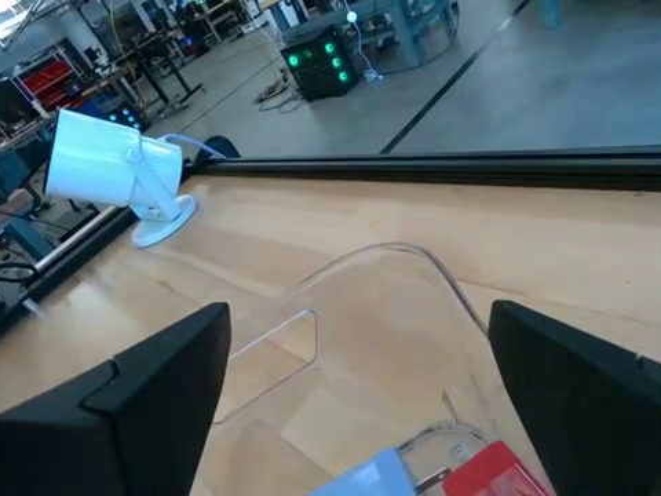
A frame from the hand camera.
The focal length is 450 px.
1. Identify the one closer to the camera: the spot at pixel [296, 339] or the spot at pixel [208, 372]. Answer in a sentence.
The nearer one is the spot at pixel [208, 372].
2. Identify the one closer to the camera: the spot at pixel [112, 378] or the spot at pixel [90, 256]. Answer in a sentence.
The nearer one is the spot at pixel [112, 378].
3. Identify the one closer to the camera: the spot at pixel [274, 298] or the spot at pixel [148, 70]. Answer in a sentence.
The nearer one is the spot at pixel [274, 298].
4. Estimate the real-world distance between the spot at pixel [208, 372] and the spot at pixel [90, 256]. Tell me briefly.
About 67.4 cm apart.
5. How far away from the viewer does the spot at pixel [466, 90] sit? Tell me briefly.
257.3 cm from the camera.
